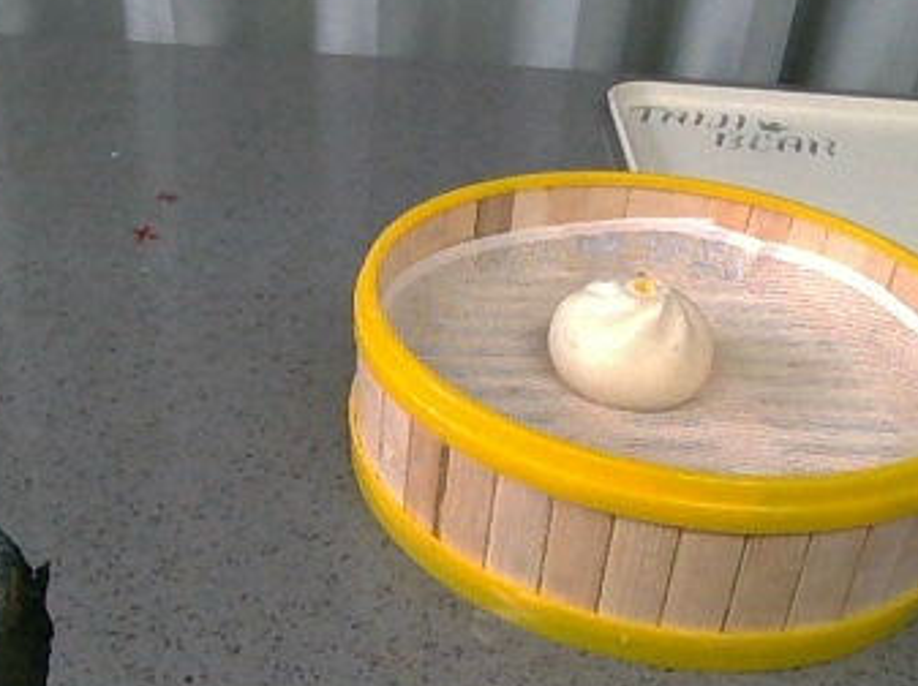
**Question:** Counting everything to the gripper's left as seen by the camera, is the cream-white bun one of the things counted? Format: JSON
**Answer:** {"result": "no"}

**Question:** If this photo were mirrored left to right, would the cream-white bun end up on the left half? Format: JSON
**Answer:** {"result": "yes"}

